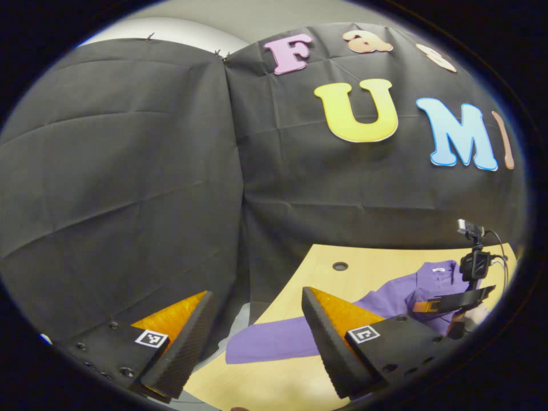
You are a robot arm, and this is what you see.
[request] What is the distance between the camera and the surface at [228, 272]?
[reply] 89.3 centimeters
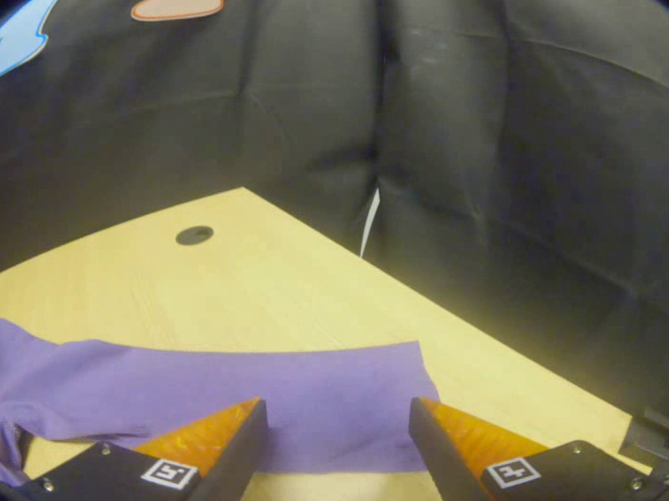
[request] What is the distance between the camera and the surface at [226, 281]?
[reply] 33.1 centimeters
